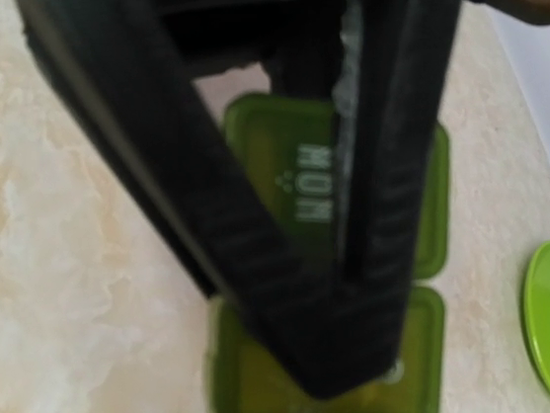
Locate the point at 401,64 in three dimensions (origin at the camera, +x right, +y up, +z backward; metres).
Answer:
(0.017, 0.019, -0.065)

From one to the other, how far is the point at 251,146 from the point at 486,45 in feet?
1.711

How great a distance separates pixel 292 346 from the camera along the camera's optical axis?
6.6 centimetres

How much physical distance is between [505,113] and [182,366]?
16.16 inches

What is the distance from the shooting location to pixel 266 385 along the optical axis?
72 mm

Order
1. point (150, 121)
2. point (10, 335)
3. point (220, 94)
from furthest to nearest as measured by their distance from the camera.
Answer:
point (220, 94)
point (10, 335)
point (150, 121)

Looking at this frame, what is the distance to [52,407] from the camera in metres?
0.183

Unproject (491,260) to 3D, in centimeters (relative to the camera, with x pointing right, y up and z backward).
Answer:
(17.0, -4.3, -37.7)

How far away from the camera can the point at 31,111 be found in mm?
218

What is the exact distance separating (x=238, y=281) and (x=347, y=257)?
1.9cm

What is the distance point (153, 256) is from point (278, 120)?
0.170m

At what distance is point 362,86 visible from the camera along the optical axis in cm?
7.2

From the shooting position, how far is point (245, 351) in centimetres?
7.2

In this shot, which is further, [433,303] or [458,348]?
[458,348]

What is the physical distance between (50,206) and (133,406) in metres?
0.093

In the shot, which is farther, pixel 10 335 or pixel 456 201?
pixel 456 201

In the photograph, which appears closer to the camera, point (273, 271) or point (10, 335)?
point (273, 271)

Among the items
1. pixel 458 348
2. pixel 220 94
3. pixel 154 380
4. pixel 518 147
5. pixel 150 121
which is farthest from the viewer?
pixel 518 147

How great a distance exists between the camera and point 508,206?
0.418 m

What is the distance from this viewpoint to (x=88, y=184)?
223 mm

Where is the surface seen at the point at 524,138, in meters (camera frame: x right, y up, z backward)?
(0.257, 0.070, -0.483)

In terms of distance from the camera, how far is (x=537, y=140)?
1.643ft
